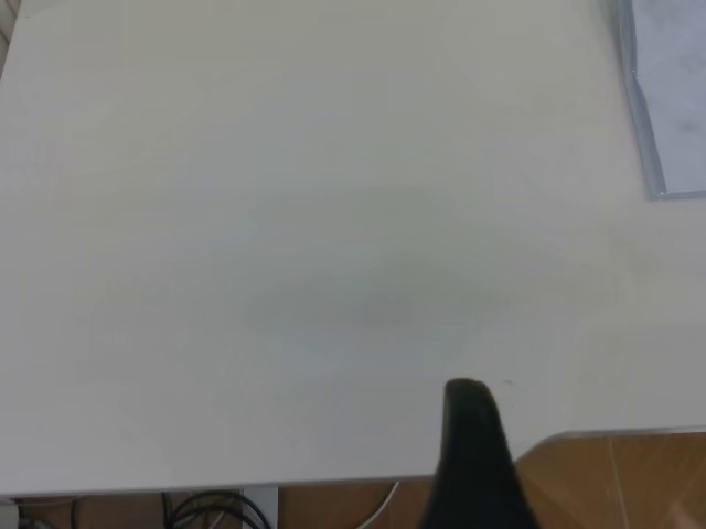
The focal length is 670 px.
Prompt: How far off is the bag @ (x=666, y=89) from whoever took this picture? Report lengths in centimeters. A rough figure will do.
Response: 57 cm

Prompt: Distance of the surface at (x=317, y=503) from the lens? Report lengths in centimeters. A rough figure will do.
Response: 120 cm

Prompt: For this image, is the surface at (x=225, y=389) less than 26 cm away from the camera? Return a boolean.
Response: false

Prompt: Please estimate how far the bag @ (x=666, y=89) lies from the surface at (x=417, y=71). Report lengths in centimeters. A rough figure will do.
Response: 21 cm

